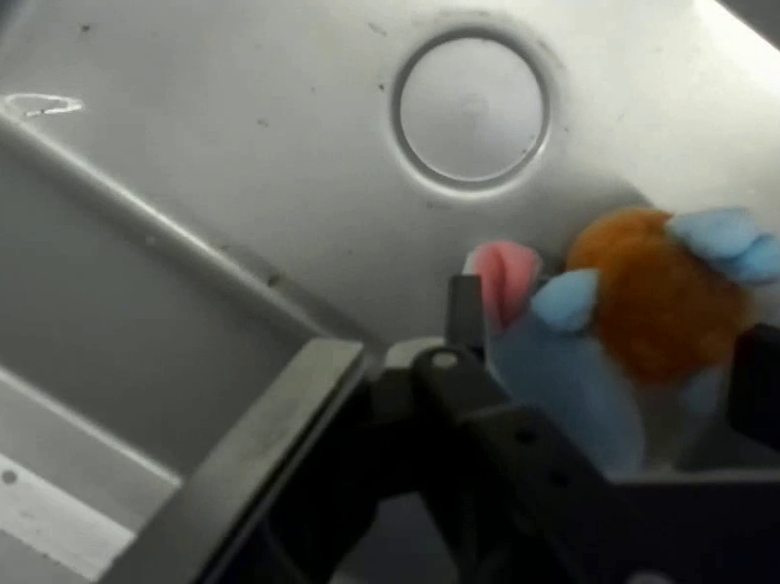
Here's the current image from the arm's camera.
If the photo were flipped horizontally, which side would the plush toy be on, right or left?
Answer: left
Would pushing the plush toy to the left, as seen from the camera, move it toward the drain?
Answer: yes
